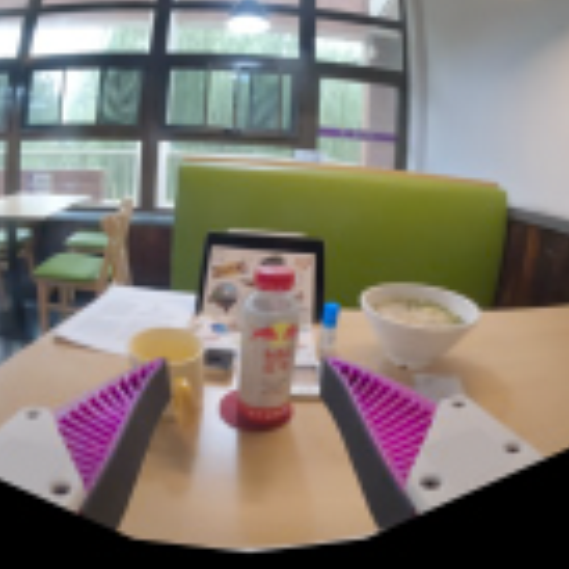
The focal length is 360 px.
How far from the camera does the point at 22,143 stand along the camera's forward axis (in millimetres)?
2348

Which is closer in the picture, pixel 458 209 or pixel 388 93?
pixel 458 209

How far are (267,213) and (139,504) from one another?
105.2 cm

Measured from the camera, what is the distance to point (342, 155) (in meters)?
2.902

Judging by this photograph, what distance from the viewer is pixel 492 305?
4.257 ft

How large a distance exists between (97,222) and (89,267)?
0.871 m

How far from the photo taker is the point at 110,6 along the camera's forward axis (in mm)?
2103

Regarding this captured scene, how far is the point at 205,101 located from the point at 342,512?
2.948 metres

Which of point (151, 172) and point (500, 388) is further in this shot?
point (151, 172)

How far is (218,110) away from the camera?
264.5cm

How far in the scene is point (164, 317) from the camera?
2.079ft

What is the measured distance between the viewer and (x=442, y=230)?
1214 millimetres

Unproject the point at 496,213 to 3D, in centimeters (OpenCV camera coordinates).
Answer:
(81.9, -23.2, 120.0)

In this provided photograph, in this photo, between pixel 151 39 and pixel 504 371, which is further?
pixel 151 39

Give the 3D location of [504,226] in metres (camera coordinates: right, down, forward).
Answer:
(0.865, -0.185, 1.213)

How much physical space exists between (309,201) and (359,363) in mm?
765

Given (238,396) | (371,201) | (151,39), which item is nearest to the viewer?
(238,396)

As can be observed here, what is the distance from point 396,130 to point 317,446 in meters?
3.104

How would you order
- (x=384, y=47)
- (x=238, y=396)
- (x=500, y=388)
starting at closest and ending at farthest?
1. (x=238, y=396)
2. (x=500, y=388)
3. (x=384, y=47)

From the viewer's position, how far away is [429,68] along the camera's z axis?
2.359 meters

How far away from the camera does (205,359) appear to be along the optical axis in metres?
0.503

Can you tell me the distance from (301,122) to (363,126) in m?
0.554

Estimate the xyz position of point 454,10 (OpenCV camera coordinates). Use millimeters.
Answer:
(1252, -1786, 1738)
